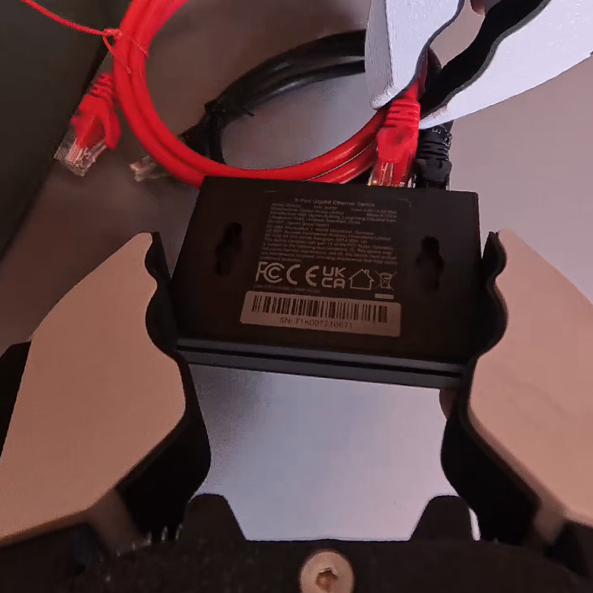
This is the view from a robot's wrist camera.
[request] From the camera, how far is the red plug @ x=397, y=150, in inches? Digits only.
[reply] 5.6
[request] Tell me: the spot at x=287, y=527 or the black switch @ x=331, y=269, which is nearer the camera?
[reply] black switch @ x=331, y=269
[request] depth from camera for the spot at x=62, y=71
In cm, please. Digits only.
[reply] 21.0
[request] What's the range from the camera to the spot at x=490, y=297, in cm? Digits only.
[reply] 9.6
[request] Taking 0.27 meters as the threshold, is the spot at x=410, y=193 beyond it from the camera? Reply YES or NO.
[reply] NO
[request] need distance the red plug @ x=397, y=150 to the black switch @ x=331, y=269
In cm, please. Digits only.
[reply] 5.0
